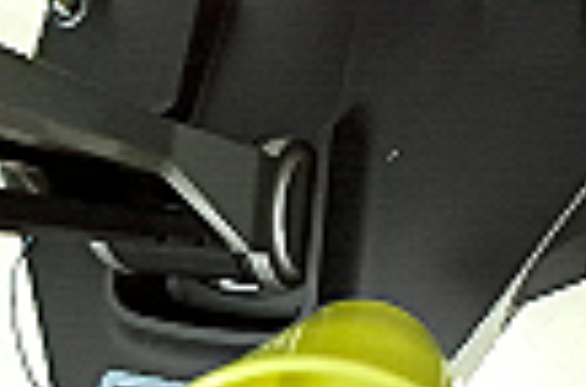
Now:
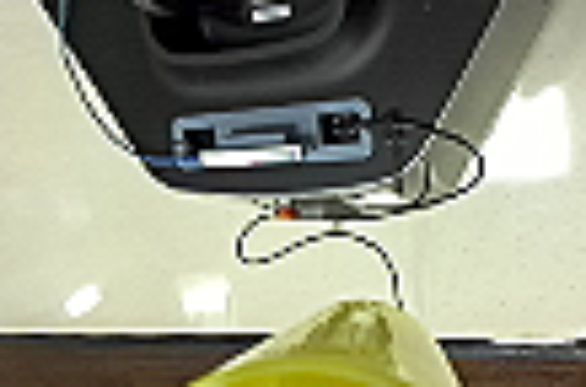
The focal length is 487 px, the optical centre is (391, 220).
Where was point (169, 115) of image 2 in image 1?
[103, 367]
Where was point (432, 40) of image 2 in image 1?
hidden
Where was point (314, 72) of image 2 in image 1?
hidden
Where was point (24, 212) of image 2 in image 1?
out of view
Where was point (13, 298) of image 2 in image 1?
out of view
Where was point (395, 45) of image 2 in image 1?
hidden
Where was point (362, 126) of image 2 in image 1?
out of view
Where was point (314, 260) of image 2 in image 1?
out of view
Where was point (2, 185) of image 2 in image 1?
out of view
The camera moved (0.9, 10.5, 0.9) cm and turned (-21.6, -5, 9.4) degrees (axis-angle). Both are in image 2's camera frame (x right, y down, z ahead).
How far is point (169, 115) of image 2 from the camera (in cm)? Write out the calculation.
Match in image 1: (103, 367)
Lens distortion: small
With the camera's turn undone = (103, 367) rotated by (21.6, 5, -9.4) degrees = (182, 215)
Parallax in y = 215 − 115 = 100 px
Pixels from centre = 215 − 220 = -5 px
Depth = (focal length × move down − pixels from centre × move ahead) / parallax = (487 × 10.5 − (-5) × 0.9) / 100 = (5113.5 − (-4.5)) / 100 = 5118 / 100 = 51.2 cm
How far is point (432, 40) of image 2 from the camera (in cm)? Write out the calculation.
Match in image 1: hidden, so can't triangulate
Depth by eye ≈ 39.9 cm
